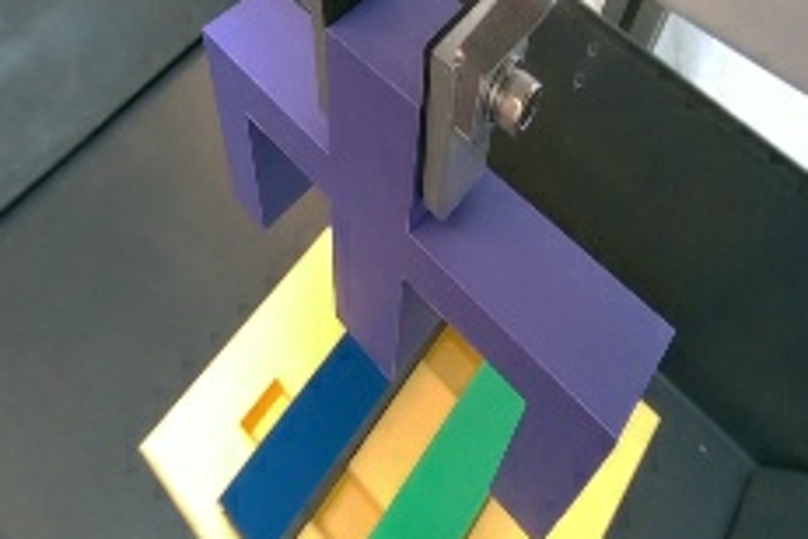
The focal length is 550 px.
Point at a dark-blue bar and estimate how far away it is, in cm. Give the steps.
Location: (274, 495)
Edge pixels: (274, 429), (336, 473)
Span in pixels = √((336 - 274)² + (473 - 429)²) = 76 px
True span ≈ 4.0 cm
Distance from the camera = focal length · true span / span in pixels = 550 · 4.0 / 76 = 28.9 cm
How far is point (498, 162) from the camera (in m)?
0.45
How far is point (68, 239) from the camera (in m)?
0.45
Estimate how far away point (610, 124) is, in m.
0.37
